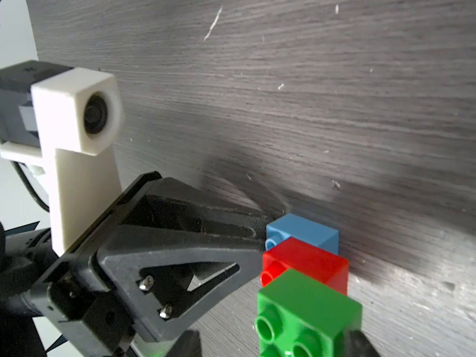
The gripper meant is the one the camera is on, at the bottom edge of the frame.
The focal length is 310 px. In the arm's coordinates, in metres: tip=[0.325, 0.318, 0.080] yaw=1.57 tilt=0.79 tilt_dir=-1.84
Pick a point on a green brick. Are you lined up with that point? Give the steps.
Green brick: at (305, 319)
Going straight down, the gripper lands at: (300, 331)
Gap right in the image ≈ 0.001 m
Gap up in the image ≈ 0.004 m
Image right, in the arm's axes = (cos(yaw), sin(yaw)) = (cos(1.57), sin(1.57)) = (0.001, 1.000)
Image up, in the arm's axes = (-sin(yaw), cos(yaw)) = (-1.000, 0.001)
Move = gap right × image right + gap up × image up = 0.001 × (0.001, 1.000) + 0.004 × (-1.000, 0.001) = (-0.004, 0.001) m
Goal = tip + move = (0.325, 0.318) + (-0.004, 0.001) = (0.321, 0.319) m
Length of the move = √((-0.004)² + 0.001²) = 0.004 m
Lined up (within 0.02 m)? 0.004 < 0.02, so yes
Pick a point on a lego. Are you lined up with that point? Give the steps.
Lego: at (277, 262)
Going straight down, the gripper lands at: (300, 331)
Gap right in the image ≈ -0.030 m
Gap up in the image ≈ 0.003 m
Image right, in the arm's axes = (cos(yaw), sin(yaw)) = (cos(1.57), sin(1.57)) = (0.001, 1.000)
Image up, in the arm's axes = (-sin(yaw), cos(yaw)) = (-1.000, 0.001)
Move = gap right × image right + gap up × image up = -0.030 × (0.001, 1.000) + 0.003 × (-1.000, 0.001) = (-0.003, -0.030) m
Goal = tip + move = (0.325, 0.318) + (-0.003, -0.030) = (0.322, 0.288) m
Length of the move = √((-0.003)² + (-0.030)²) = 0.030 m
Lined up (within 0.02 m)? 0.030 ≥ 0.02, so no
